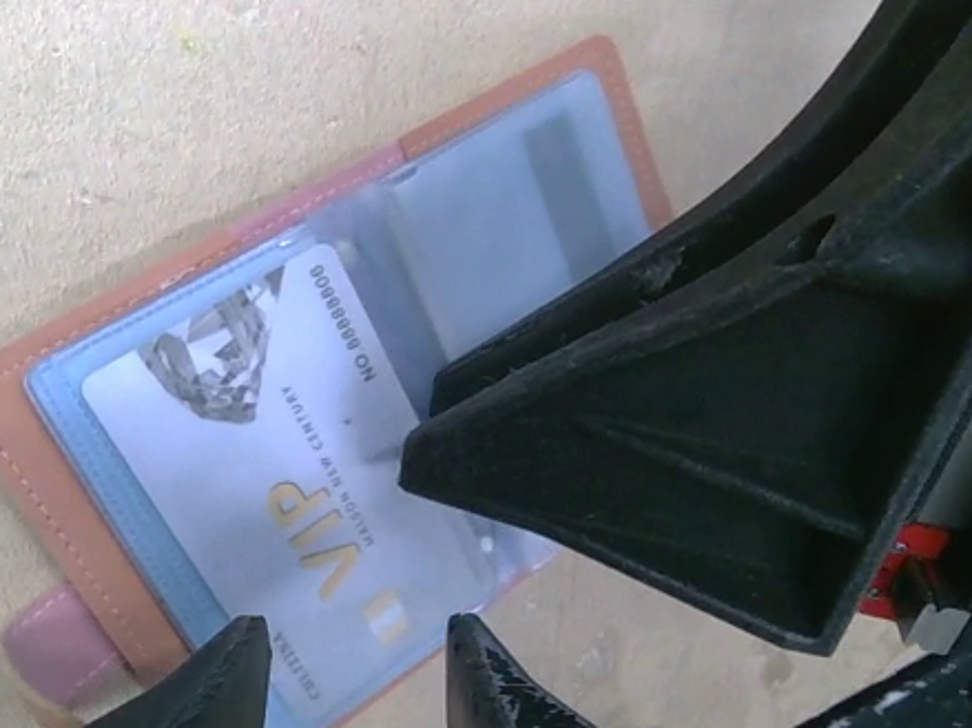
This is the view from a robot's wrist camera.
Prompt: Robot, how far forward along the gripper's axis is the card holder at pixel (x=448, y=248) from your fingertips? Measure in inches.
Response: 3 inches

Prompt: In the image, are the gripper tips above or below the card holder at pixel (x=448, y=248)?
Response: Below

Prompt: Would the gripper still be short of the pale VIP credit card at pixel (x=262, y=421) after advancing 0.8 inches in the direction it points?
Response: Yes

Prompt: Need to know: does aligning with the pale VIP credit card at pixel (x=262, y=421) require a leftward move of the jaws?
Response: Yes

